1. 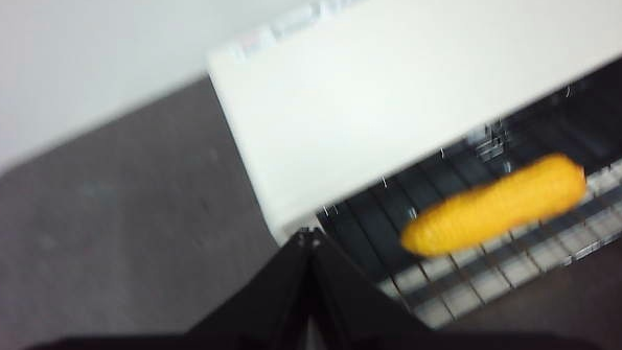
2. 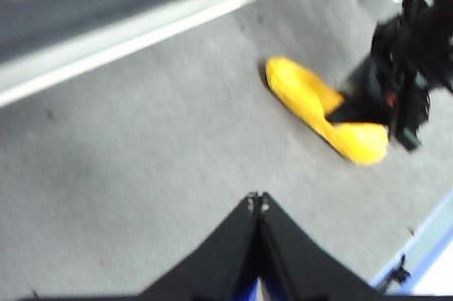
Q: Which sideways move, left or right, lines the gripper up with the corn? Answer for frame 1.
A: Right
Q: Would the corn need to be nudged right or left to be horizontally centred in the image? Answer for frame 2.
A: Left
